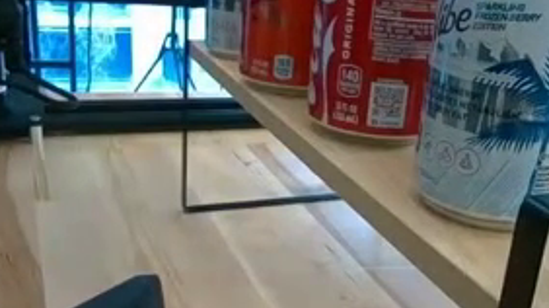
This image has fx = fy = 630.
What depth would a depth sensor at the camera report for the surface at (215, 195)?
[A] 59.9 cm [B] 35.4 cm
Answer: A
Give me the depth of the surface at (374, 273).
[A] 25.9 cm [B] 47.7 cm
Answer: B
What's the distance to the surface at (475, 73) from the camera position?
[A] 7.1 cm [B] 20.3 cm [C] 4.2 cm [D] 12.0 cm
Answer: B
